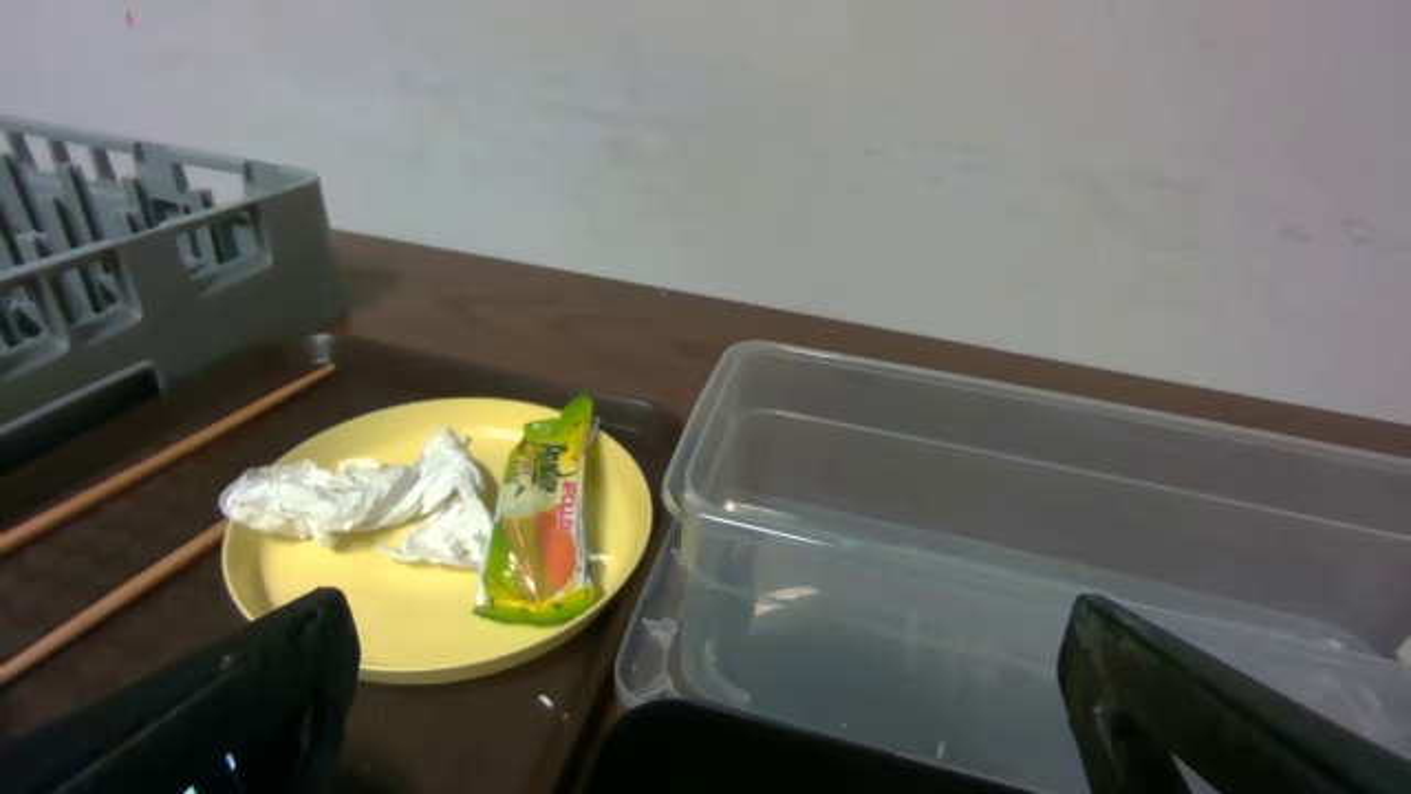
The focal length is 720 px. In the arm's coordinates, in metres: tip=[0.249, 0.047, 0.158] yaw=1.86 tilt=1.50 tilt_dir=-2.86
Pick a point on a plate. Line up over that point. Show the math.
Plate: at (433, 642)
Where the gripper would land: below the picture
Gap right in the picture ~ -0.098 m
Gap up in the picture ~ 0.136 m
Picture right, in the arm's axes = (cos(yaw), sin(yaw)) = (cos(1.86), sin(1.86)) = (-0.285, 0.958)
Picture up, in the arm's axes = (-sin(yaw), cos(yaw)) = (-0.958, -0.285)
Move = gap right * picture right + gap up * picture up = -0.098 * (-0.285, 0.958) + 0.136 * (-0.958, -0.285) = (-0.102, -0.133) m
Goal = tip + move = (0.249, 0.047) + (-0.102, -0.133) = (0.147, -0.086) m
Length of the move = sqrt((-0.102)**2 + (-0.133)**2) = 0.168 m
Lined up to begin with (within 0.02 m)? 0.168 >= 0.02, so no
